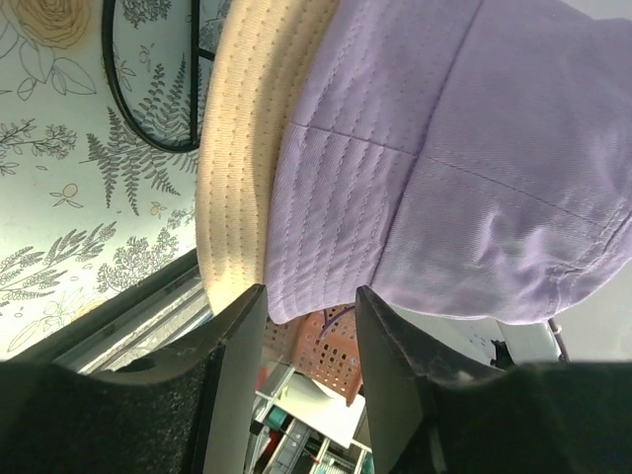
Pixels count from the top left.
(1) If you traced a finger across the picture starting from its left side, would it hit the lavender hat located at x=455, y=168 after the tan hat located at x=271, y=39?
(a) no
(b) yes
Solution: b
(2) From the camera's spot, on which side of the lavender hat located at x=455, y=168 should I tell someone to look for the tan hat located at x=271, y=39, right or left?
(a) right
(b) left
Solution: b
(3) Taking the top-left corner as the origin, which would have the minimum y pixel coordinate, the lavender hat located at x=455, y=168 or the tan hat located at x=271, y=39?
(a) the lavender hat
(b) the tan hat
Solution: b
